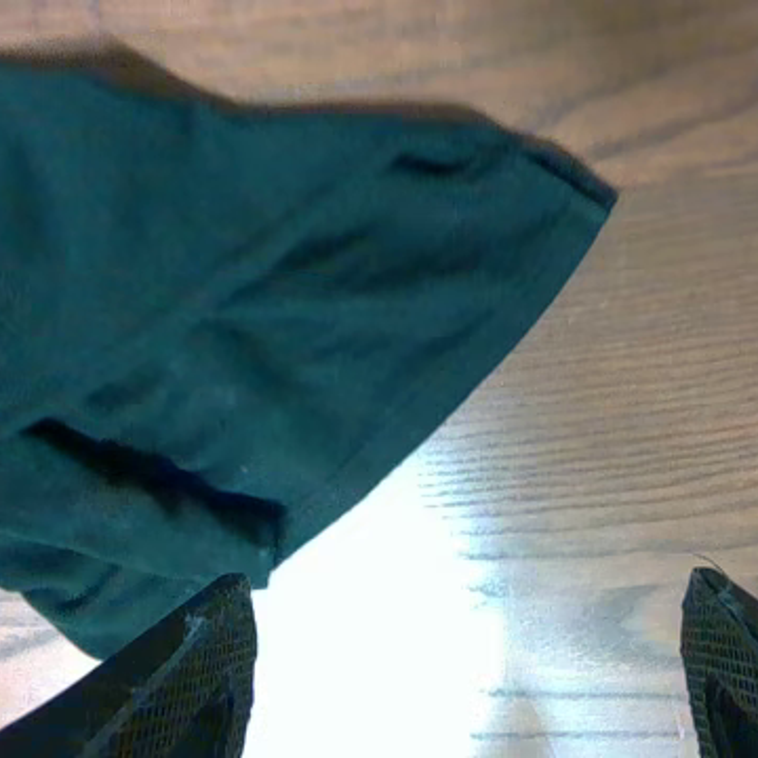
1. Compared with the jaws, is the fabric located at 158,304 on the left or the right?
left
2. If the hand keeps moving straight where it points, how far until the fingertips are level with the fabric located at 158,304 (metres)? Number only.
0.206
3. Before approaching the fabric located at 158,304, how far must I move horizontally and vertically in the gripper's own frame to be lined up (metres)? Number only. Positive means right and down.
[-0.132, 0.023]
